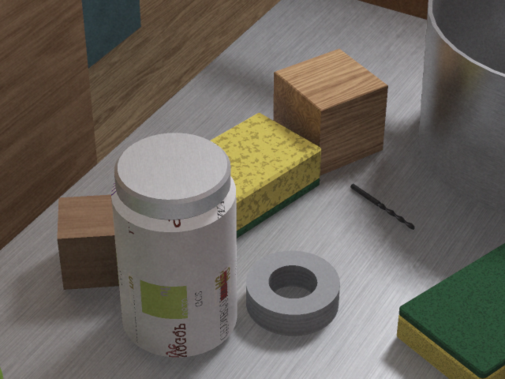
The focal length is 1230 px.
Camera-to-cube located at [332, 107] range?
(A) 4204mm (B) 1934mm (C) 890mm
(C) 890mm
Let me know the depth of the surface at [160, 166].
(A) 1038mm (B) 500mm (C) 347mm (D) 721mm
(D) 721mm
Estimate the true distance between the jar located at [176, 244] and the cube located at [332, 107].
(A) 224mm (B) 131mm
(A) 224mm
Camera distance of the jar located at [176, 244]?
(A) 711mm (B) 430mm
(A) 711mm
Let me know whether the surface at [269, 189] is farther from the camera than 620mm.
(A) Yes (B) No
(A) Yes
please estimate depth for the surface at [436, 331]
(A) 759mm (B) 428mm
(A) 759mm
